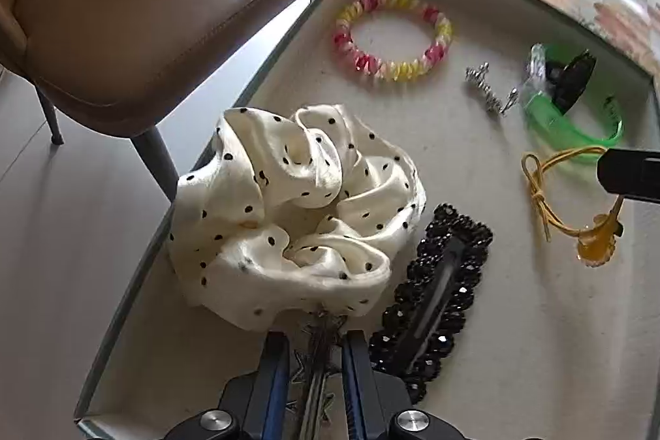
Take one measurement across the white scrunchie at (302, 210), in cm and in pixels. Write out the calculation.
Real size ~ 6.3 cm
Edge pixels: (199, 169), (390, 269)
Size in the image = sqrt((390 - 199)**2 + (269 - 169)**2) = 216 px
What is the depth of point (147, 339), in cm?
12.4
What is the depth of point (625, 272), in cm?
16.6
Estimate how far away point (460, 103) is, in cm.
18.6
